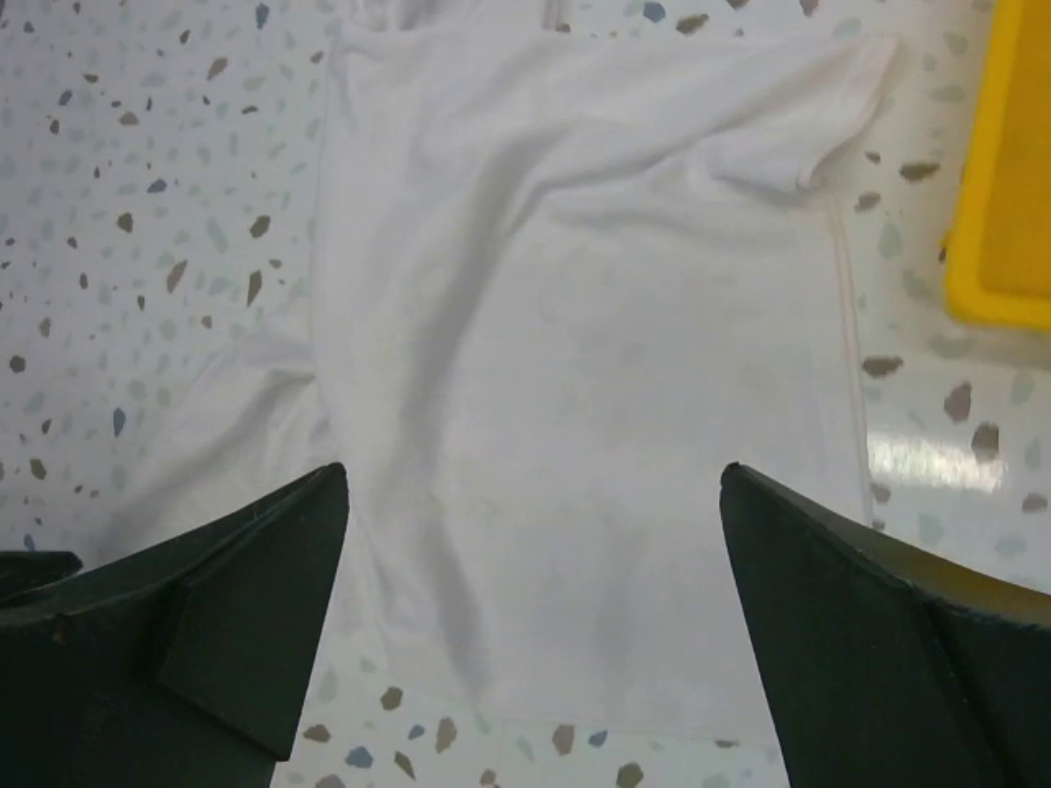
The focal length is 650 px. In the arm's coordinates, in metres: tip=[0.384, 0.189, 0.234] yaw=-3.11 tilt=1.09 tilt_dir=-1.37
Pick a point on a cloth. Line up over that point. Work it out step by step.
Cloth: at (575, 311)
Going straight down, the gripper lands at: (658, 508)
Error right in the picture ~ -0.044 m
Error up in the picture ~ 0.115 m
Picture right, in the arm's axes = (cos(yaw), sin(yaw)) = (cos(-3.11), sin(-3.11)) = (-1.000, -0.032)
Picture up, in the arm's axes = (-sin(yaw), cos(yaw)) = (0.032, -1.000)
Move = error right * picture right + error up * picture up = -0.044 * (-1.000, -0.032) + 0.115 * (0.032, -1.000) = (0.048, -0.114) m
Goal = tip + move = (0.384, 0.189) + (0.048, -0.114) = (0.432, 0.075) m
Distance to move = sqrt(0.048**2 + (-0.114)**2) = 0.124 m
Lined up before the move (within 0.02 m)? 0.124 >= 0.02, so no
